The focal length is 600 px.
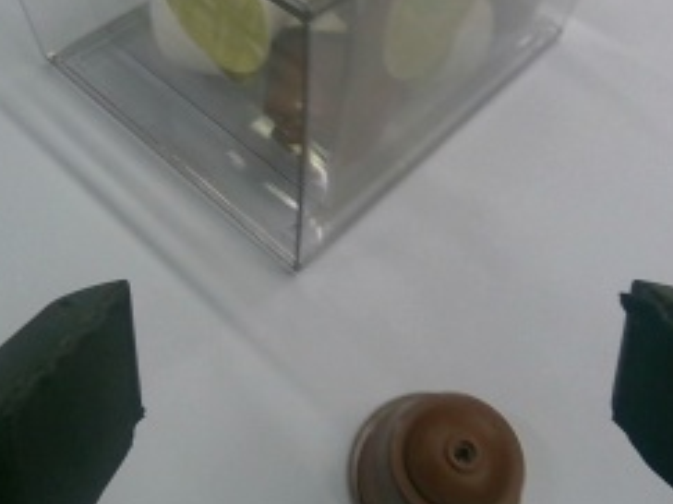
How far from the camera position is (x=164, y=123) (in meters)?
0.251

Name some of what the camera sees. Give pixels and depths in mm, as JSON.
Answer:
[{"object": "small brown capsule", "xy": [436, 480], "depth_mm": 154}]

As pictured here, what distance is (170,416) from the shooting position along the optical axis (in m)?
0.189

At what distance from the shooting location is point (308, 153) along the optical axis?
16.8 cm

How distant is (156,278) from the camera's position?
0.215 meters

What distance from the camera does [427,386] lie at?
0.202 m

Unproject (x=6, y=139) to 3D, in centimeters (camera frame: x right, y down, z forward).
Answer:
(-13.3, -4.5, 24.2)

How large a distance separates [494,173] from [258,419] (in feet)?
0.456

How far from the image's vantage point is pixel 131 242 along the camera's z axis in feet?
0.726

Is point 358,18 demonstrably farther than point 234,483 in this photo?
No

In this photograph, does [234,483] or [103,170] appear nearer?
[234,483]

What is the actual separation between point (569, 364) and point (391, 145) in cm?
10.0

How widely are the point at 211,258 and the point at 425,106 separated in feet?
0.319

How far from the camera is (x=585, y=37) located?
0.991ft

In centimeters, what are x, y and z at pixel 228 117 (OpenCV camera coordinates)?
(-4.4, -5.5, 24.7)

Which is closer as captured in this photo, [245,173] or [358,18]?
[358,18]

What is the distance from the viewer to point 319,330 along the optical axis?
20.9 centimetres

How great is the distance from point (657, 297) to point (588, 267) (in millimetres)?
153
